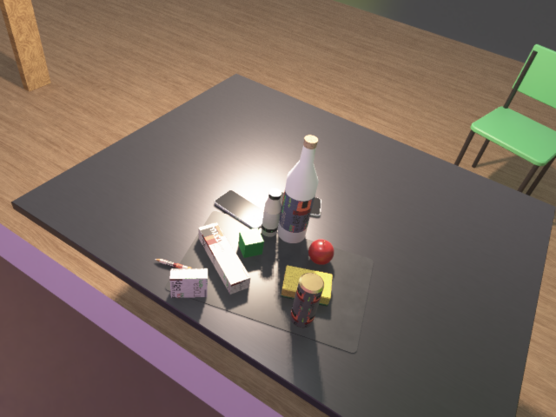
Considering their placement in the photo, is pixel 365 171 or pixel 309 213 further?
pixel 365 171

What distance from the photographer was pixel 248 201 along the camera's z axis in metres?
1.240

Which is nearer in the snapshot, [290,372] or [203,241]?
[290,372]

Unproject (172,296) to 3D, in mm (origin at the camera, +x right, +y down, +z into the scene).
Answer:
(-235, 196, 989)

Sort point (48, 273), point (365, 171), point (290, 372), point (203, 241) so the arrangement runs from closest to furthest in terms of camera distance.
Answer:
point (48, 273) → point (290, 372) → point (203, 241) → point (365, 171)

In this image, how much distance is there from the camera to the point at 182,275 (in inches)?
37.55

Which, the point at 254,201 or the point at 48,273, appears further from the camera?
the point at 254,201

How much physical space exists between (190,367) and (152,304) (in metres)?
1.751

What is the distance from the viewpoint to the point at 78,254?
2.081 metres

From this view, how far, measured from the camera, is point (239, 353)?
0.928 metres

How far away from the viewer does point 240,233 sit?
1096 millimetres

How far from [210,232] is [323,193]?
39.2 cm

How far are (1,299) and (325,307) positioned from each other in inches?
28.89

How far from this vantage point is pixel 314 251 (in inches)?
42.71

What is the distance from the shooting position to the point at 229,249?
1.065 metres

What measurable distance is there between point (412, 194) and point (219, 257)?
0.664 metres

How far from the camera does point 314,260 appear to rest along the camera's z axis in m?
1.092

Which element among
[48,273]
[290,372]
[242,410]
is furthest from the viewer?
[290,372]

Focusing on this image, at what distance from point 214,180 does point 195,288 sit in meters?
0.418

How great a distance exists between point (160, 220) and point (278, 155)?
0.457 m

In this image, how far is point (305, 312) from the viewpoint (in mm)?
933

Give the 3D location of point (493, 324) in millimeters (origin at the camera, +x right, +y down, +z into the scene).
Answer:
(511, 274, 1052)

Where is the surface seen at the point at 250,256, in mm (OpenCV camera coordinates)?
(-68, 120, 1108)
